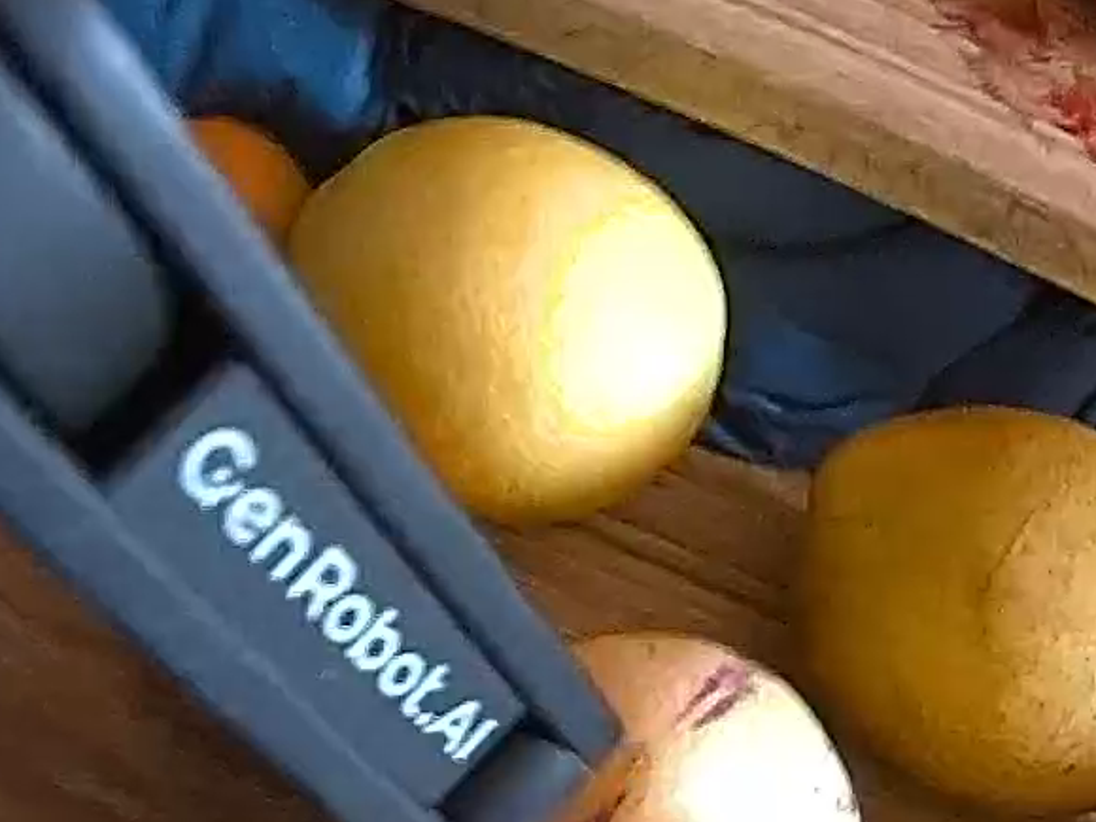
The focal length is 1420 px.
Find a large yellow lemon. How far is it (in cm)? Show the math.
Position in the image: (524, 297)
Opposite edges: (408, 128), (654, 475)
Size in the image = √((654 - 408)² + (475 - 128)²) = 425 px
Real size ≈ 5.7 cm
Distance from the camera = focal length × real size / size in the image = 1420 × 5.7 / 425 = 19.0 cm
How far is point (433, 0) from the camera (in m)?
0.19
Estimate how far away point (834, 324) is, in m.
0.22
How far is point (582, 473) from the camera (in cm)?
17.9
